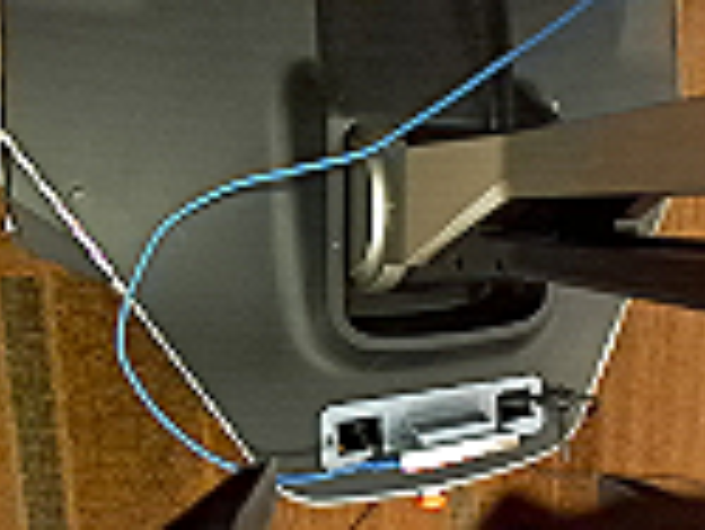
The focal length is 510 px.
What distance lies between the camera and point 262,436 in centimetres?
38.5

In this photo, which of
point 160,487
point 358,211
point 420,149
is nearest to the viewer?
point 420,149

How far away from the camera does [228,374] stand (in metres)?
0.373

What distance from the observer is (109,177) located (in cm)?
34.9

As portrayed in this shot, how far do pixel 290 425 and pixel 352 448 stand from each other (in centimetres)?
5.2

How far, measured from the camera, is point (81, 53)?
34.5 cm

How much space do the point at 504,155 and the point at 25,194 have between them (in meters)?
0.310

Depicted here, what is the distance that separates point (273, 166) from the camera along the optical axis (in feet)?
1.244

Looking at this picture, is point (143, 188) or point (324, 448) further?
point (324, 448)

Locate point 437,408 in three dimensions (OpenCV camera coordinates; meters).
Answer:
(0.070, 0.120, 0.427)

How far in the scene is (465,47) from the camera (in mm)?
485

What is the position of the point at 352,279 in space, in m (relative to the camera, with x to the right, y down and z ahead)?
(0.000, 0.010, 0.371)

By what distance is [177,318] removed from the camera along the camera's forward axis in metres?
0.359

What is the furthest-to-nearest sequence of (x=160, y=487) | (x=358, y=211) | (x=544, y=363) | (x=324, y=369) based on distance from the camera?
1. (x=160, y=487)
2. (x=544, y=363)
3. (x=324, y=369)
4. (x=358, y=211)

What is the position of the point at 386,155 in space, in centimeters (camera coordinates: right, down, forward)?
(2.1, -7.0, 32.6)

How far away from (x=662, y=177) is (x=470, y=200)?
0.337ft

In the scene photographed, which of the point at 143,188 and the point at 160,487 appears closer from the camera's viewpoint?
the point at 143,188

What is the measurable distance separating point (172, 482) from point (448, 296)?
0.466 m

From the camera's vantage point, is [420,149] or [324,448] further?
[324,448]

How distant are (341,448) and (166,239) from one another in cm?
20.6

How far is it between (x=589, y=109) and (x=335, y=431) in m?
0.391

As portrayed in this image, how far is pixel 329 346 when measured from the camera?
1.286ft

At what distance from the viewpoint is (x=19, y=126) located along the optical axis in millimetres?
332
